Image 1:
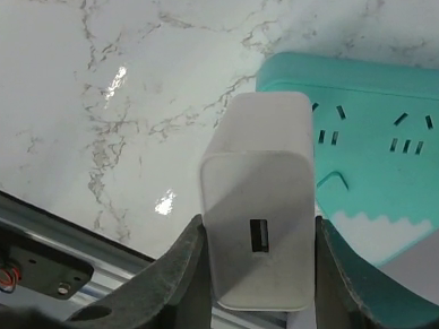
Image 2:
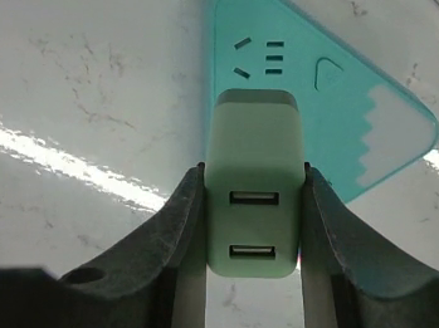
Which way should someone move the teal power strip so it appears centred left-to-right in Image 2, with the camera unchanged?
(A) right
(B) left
(B)

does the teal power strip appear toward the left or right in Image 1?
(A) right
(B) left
(A)

